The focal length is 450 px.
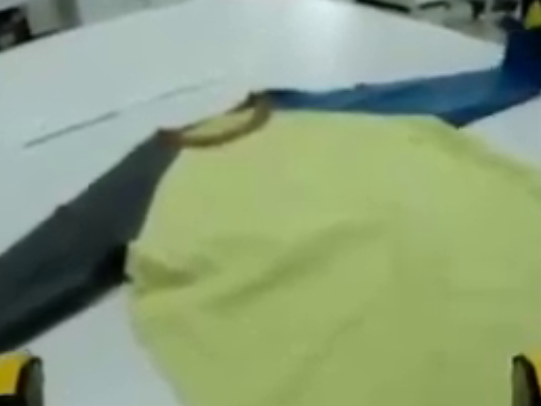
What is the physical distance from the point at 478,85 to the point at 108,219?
46.1cm

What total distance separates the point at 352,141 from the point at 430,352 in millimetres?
236

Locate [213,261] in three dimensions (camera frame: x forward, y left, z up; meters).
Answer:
(0.304, 0.039, -0.040)

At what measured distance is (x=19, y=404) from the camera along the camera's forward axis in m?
0.08

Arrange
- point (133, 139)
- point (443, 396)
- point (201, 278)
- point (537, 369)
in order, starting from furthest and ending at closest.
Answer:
1. point (133, 139)
2. point (201, 278)
3. point (443, 396)
4. point (537, 369)

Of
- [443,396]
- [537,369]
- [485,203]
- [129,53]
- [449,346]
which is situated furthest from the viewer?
[129,53]

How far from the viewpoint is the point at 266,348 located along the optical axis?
25.0 cm

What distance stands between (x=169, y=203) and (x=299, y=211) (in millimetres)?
108

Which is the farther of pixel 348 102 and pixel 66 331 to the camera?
pixel 348 102

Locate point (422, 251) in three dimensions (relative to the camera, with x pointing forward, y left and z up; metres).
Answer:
(0.302, -0.107, -0.035)

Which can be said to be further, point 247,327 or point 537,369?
point 247,327

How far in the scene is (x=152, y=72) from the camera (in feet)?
2.07

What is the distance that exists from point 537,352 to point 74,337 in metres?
0.28

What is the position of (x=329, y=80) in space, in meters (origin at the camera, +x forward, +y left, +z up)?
(0.558, -0.076, 0.157)

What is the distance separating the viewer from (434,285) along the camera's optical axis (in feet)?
0.91

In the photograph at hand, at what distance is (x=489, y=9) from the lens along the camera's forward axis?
2420mm

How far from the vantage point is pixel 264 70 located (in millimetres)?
606

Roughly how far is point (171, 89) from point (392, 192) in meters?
0.35

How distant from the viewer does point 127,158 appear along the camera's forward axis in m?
0.43

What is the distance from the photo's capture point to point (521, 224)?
12.35 inches

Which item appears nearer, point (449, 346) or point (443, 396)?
point (443, 396)

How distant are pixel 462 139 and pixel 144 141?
32.7cm

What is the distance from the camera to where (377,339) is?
24.9cm
